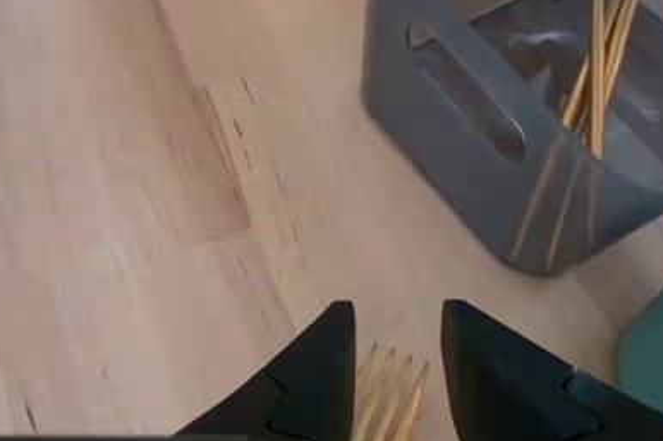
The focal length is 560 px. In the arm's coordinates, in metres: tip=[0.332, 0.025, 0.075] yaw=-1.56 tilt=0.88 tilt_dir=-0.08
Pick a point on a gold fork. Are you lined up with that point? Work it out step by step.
Gold fork: pixel (380, 417)
Where the gripper would land if it went straight down: (356, 411)
Gap right in the picture: about 0.008 m
Gap up in the picture: about -0.002 m
Picture right, in the arm's axes = (cos(yaw), sin(yaw)) = (cos(-1.56), sin(-1.56)) = (0.011, -1.000)
Picture up, in the arm's axes = (-sin(yaw), cos(yaw)) = (1.000, 0.011)
Move = gap right * picture right + gap up * picture up = 0.008 * (0.011, -1.000) + (-0.002) * (1.000, 0.011) = (-0.002, -0.008) m
New position = tip + move = (0.332, 0.025) + (-0.002, -0.008) = (0.330, 0.017) m
Length of the move = sqrt((-0.002)^2 + (-0.008)^2) = 0.008 m
Lined up (within 0.02 m)? 0.008 < 0.02, so yes
